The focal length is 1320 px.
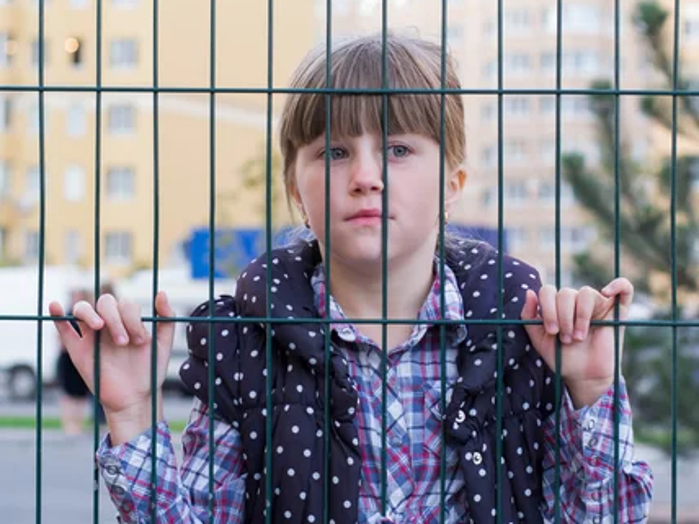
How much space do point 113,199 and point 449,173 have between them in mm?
33977

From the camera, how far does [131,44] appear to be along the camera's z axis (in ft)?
117

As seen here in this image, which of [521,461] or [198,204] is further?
[198,204]

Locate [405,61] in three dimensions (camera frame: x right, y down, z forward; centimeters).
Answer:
(8, -29, 191)

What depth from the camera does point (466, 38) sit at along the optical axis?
32.7 meters

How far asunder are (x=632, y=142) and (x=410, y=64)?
4.86 m

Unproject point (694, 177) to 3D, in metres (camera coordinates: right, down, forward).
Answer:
(1.64, -0.40, 6.18)

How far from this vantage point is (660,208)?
621 cm

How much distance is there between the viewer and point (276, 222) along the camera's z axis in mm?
14250

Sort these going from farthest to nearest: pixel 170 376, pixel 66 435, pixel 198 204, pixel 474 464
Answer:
pixel 198 204 > pixel 170 376 > pixel 66 435 > pixel 474 464

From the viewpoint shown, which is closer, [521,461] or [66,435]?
[521,461]

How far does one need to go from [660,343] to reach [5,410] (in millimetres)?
14001

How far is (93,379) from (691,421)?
4570mm

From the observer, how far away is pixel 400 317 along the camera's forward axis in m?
1.97

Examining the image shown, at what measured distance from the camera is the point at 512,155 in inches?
1426

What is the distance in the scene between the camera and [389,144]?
1852 millimetres

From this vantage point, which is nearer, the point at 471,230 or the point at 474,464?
the point at 474,464

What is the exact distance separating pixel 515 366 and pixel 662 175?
4.50 meters

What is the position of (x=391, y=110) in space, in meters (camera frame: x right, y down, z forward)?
(0.06, -0.21, 1.85)

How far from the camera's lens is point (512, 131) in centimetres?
3719

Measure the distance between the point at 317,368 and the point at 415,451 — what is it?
0.18 meters

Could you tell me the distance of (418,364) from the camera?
1.91 meters

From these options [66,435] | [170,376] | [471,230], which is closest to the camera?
[471,230]
